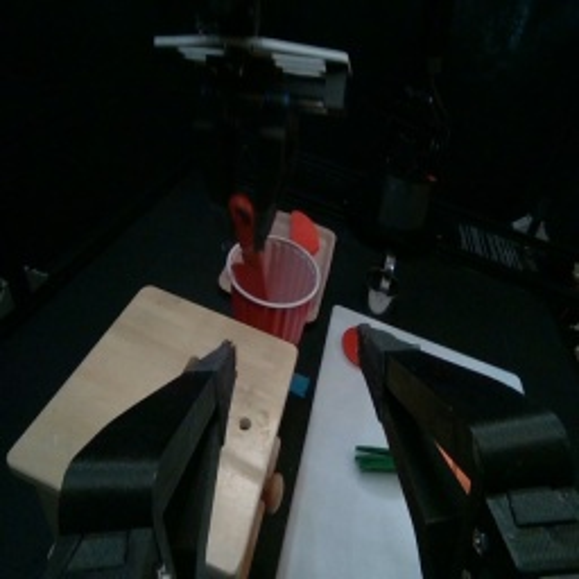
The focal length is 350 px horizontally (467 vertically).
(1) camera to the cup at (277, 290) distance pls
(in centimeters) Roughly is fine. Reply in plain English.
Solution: The cup at (277, 290) appears at a camera distance of 44 cm.
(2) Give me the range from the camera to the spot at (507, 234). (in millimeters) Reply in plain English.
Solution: The spot at (507, 234) has a depth from the camera of 857 mm.
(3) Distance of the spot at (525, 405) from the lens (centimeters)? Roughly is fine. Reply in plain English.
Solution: The spot at (525, 405) lies at roughly 8 cm from the camera.
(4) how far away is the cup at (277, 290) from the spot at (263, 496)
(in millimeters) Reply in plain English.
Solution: distance from the spot at (263, 496) to the cup at (277, 290) is roughly 208 mm
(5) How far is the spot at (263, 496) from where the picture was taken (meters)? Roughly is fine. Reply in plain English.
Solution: From where the picture was taken, the spot at (263, 496) is about 0.27 m away.
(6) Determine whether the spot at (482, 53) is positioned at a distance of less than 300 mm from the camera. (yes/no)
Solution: No
